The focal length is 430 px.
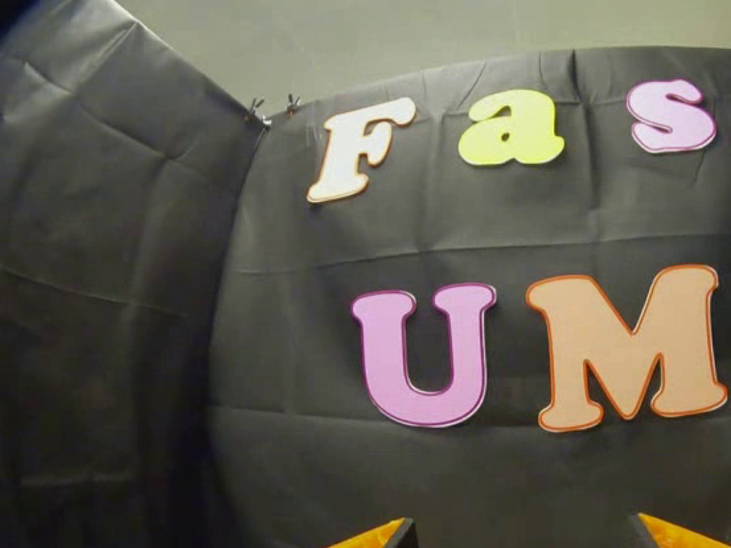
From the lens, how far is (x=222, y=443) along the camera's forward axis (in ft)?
3.00

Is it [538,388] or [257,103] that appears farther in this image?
[257,103]

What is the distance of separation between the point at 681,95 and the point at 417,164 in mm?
598

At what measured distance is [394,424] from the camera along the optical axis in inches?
28.18

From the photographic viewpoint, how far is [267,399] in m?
0.88

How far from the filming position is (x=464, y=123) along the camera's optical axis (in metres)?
0.88

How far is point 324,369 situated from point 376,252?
286mm

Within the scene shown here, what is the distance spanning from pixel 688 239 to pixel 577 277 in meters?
0.21

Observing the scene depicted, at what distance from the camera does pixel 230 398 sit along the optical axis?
37.12 inches

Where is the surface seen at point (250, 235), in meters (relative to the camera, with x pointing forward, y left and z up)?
(1.111, 0.319, 0.120)

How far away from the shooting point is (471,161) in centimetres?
83.4

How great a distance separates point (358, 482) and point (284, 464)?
0.19 meters

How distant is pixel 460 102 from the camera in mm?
915

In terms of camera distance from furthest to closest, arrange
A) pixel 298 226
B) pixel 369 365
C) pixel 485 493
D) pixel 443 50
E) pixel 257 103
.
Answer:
pixel 443 50 > pixel 257 103 > pixel 298 226 > pixel 369 365 > pixel 485 493

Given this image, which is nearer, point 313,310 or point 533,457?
point 533,457

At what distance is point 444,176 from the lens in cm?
85.5

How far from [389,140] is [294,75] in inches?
72.37

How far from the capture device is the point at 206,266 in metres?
1.05

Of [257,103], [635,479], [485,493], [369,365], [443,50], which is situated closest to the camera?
[635,479]

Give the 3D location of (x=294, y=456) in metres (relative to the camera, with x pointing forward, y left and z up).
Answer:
(0.802, 0.178, -0.413)

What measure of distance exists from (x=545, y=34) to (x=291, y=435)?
2.27 metres

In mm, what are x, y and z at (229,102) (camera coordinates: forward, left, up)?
(1120, 456, 570)

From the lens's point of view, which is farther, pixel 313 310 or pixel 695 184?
pixel 313 310
